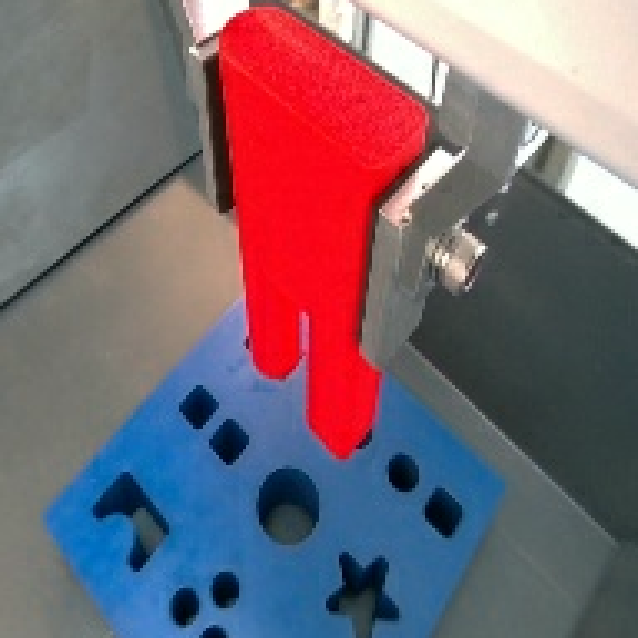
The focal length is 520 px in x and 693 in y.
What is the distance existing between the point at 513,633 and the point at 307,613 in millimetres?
154

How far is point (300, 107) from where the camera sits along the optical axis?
0.110 metres

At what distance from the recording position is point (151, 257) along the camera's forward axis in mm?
509

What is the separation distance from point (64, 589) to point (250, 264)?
30.6 cm

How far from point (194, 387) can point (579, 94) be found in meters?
0.348

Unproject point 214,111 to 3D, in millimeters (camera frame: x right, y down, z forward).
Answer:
(-28, -41, 138)

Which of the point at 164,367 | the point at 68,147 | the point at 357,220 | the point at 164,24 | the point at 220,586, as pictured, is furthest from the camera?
the point at 164,24

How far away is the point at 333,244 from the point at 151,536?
305mm

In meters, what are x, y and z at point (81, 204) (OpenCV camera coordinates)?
(-0.239, -0.087, 0.510)

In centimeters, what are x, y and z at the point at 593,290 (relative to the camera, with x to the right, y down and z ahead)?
(18.2, -1.4, 35.8)

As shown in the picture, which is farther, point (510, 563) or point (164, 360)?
point (164, 360)

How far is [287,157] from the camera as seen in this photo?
11.9 centimetres

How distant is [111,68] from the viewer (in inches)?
20.90

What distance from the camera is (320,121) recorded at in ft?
0.355

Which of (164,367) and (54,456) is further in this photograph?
(164,367)

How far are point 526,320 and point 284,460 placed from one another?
0.646 ft

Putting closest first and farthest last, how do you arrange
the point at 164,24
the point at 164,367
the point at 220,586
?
1. the point at 220,586
2. the point at 164,367
3. the point at 164,24

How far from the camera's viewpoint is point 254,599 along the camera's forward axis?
0.316m

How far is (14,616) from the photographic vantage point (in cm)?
34.7

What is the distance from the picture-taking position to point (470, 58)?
7.7cm

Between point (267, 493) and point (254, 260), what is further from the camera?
point (267, 493)

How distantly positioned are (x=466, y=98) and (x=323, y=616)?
0.278 meters

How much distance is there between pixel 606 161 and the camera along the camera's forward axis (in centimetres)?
6.9
